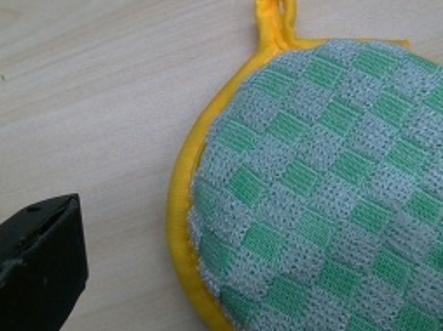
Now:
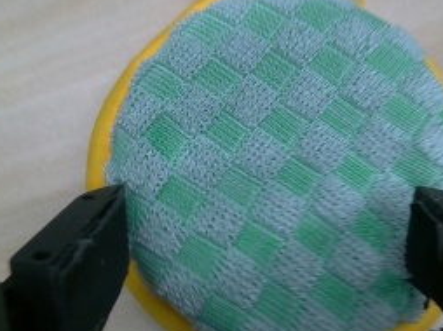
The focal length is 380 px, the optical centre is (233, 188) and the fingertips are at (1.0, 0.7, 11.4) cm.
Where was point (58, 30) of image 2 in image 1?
[105, 42]
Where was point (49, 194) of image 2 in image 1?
[94, 186]
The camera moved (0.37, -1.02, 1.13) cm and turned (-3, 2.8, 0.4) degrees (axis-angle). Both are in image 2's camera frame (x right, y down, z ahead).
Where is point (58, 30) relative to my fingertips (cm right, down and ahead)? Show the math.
Match in image 1: (105, 42)
Lens distortion: small
Without the rotation = (105, 42) rotated by (3, -2.8, -0.4) degrees = (80, 17)
Disparity in x = 80 - 58 = 22 px
Pixels from centre = 80 - 233 = -153 px
Depth = (focal length * move right - pixels from centre * move ahead) / disparity = (380 * 0.37 - (-153) * 1.13) / 22 = (140.6 - (-172.89)) / 22 = 313.49 / 22 = 14.2 cm
Right of the camera = (x - centre x) * depth / focal length = (58 - 233) * 14.2 / 380 = -6.5 cm
Down from the camera = (y - centre y) * depth / focal length = (30 - 188) * 14.2 / 380 = -5.9 cm
From the fingertips = (right, down, depth) - fingertips = (-6.5, -5.9, 14.2) - (1.0, 0.7, 11.4) = (-7.5, -6.6, 2.8) cm
Between the fingers? no
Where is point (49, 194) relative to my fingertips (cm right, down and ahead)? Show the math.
Match in image 1: (94, 186)
Lens distortion: small
Without the rotation = (94, 186) rotated by (3, -2.8, -0.4) degrees = (72, 167)
Disparity in y = 167 - 194 = -27 px
Pixels from centre = 167 - 188 = -21 px
Depth = (focal length * move down - pixels from centre * move ahead) / disparity = (380 * (-1.02) - (-21) * 1.13) / (-27) = (-387.6 - (-23.73)) / (-27) = -363.87 / (-27) = 13.5 cm
Right of the camera = (x - centre x) * depth / focal length = (49 - 233) * 13.5 / 380 = -6.5 cm
Down from the camera = (y - centre y) * depth / focal length = (194 - 188) * 13.5 / 380 = 0.2 cm
From the fingertips = (right, down, depth) - fingertips = (-6.5, 0.2, 13.5) - (1.0, 0.7, 11.4) = (-7.5, -0.5, 2.1) cm
Between the fingers? no
